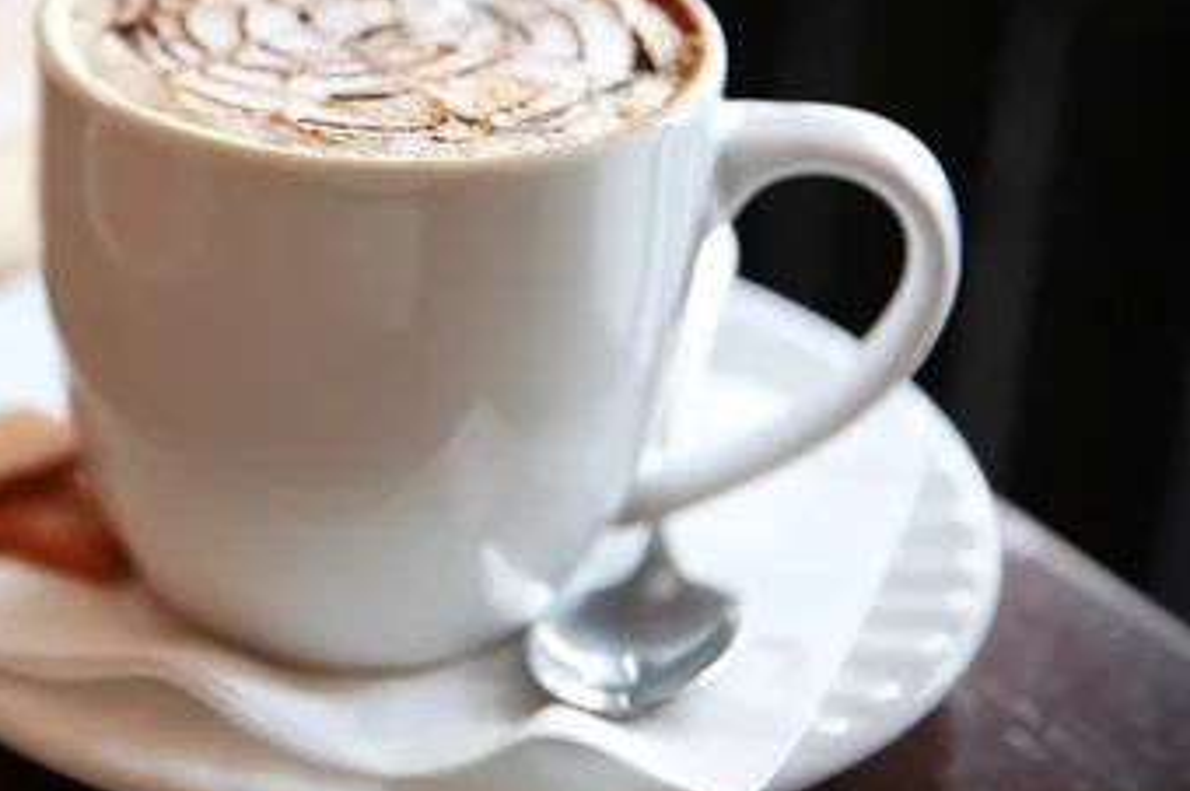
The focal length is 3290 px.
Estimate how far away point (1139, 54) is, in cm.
61.5
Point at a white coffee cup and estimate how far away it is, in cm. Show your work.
Location: (418, 341)
Endpoints: (75, 383), (957, 264)
Apparent size = sqrt((957 - 75)**2 + (383 - 264)**2) = 890 px
True size ~ 11.3 cm
Distance = focal length * true size / apparent size = 3290 * 11.3 / 890 = 41.8 cm
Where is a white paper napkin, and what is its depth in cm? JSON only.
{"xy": [491, 701], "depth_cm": 43.0}
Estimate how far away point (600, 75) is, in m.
0.430
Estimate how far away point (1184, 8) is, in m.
0.607
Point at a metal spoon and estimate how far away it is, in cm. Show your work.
Location: (656, 596)
Endpoints: (614, 715), (729, 229)
Apparent size = sqrt((729 - 614)**2 + (715 - 229)**2) = 499 px
True size ~ 6.6 cm
Distance = focal length * true size / apparent size = 3290 * 6.6 / 499 = 43.5 cm
